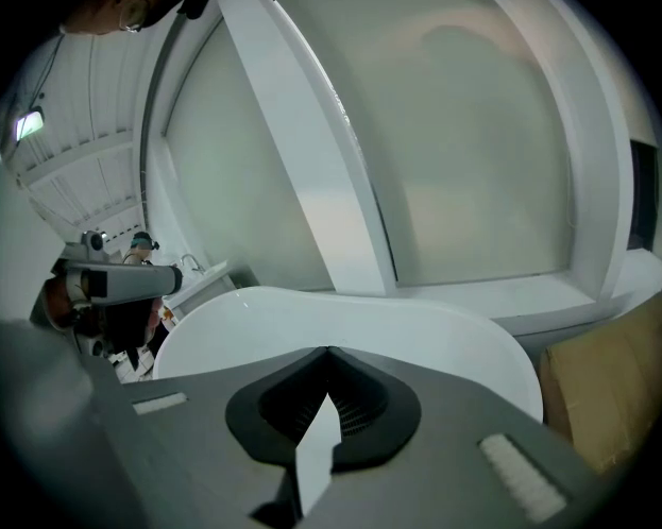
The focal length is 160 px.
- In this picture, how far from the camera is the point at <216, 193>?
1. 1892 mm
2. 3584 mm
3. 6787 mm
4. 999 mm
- 4. 999 mm
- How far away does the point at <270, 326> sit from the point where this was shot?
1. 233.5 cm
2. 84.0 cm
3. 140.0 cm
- 2. 84.0 cm
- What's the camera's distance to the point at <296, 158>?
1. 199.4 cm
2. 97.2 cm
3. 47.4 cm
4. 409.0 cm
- 3. 47.4 cm
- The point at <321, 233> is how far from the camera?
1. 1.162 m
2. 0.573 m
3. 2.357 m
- 2. 0.573 m
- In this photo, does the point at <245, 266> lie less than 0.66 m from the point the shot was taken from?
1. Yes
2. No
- 2. No
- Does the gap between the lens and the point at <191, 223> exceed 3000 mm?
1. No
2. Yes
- 1. No
